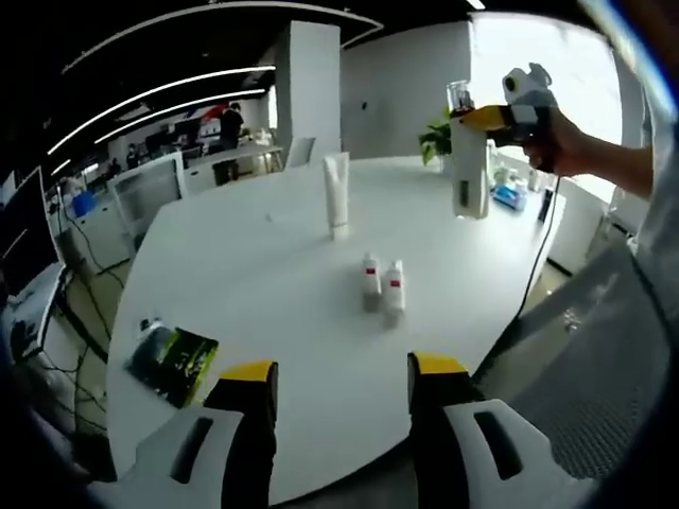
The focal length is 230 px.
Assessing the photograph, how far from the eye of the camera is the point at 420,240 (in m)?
0.485

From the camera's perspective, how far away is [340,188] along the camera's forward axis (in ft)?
1.423

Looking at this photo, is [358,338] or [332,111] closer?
[358,338]

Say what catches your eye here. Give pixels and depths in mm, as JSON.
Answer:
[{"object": "tube", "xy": [335, 194], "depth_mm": 436}, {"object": "table", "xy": [244, 276], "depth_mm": 388}]

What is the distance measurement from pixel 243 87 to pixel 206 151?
2553 millimetres

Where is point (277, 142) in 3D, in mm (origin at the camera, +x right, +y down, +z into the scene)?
(-980, -1650, 2943)

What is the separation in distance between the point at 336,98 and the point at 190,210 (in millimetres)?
2691

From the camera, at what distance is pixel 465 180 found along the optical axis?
0.203m

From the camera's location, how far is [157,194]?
0.825m

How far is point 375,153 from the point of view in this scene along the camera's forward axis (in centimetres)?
318.0

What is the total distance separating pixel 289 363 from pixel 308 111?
2957 mm

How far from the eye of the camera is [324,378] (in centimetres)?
23.2

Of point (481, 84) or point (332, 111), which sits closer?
point (481, 84)

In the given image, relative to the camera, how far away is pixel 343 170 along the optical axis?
1.388 ft

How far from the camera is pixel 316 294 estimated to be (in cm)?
35.0

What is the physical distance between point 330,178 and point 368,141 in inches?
126.95

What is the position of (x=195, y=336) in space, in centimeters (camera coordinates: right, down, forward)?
(-21.8, 12.1, 26.3)

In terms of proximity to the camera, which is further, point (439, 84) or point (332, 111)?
point (332, 111)
